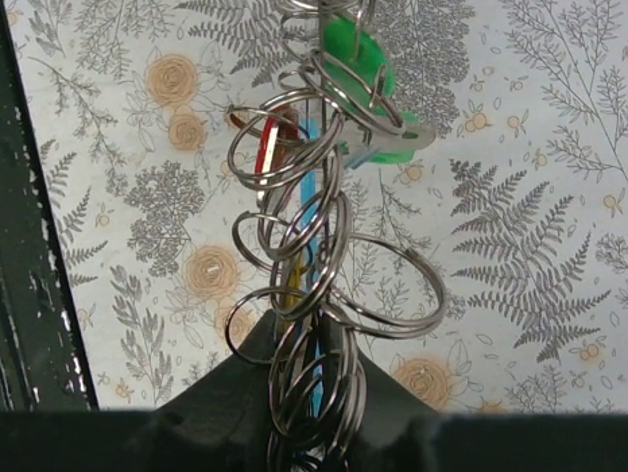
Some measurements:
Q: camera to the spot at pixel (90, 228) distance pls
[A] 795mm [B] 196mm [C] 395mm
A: C
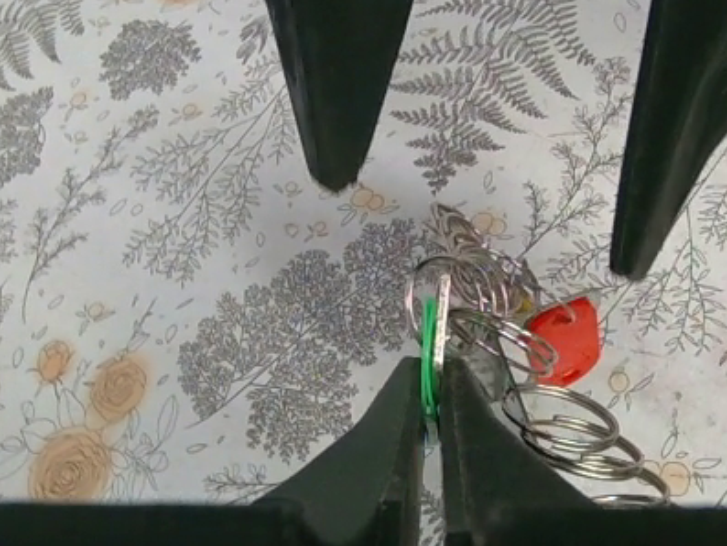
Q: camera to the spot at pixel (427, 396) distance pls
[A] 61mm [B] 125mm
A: B
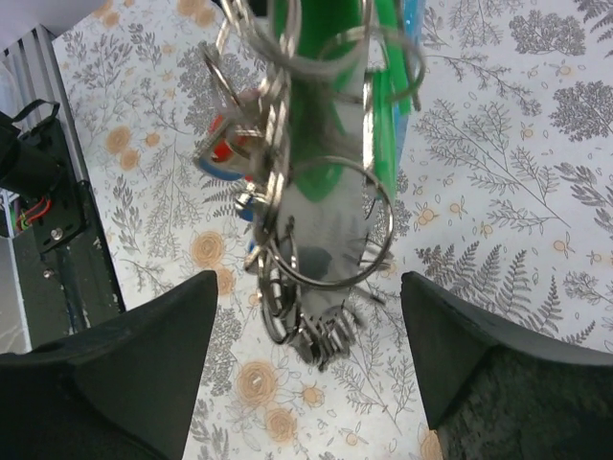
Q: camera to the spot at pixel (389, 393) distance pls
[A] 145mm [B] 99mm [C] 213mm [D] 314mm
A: D
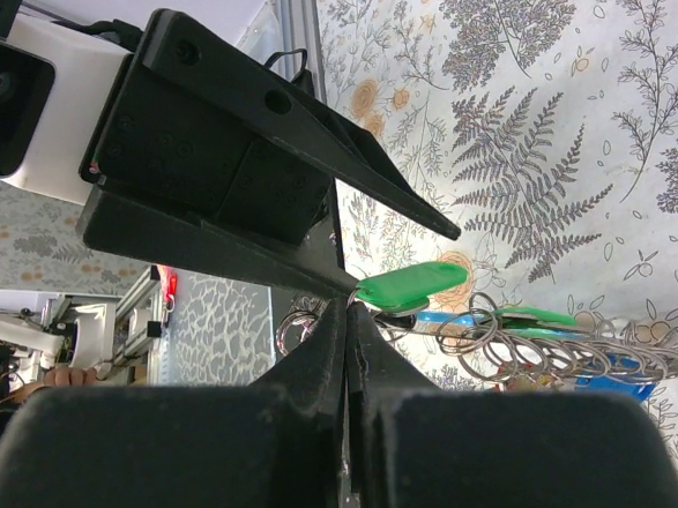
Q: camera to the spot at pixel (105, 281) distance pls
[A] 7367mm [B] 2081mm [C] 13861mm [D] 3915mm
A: B
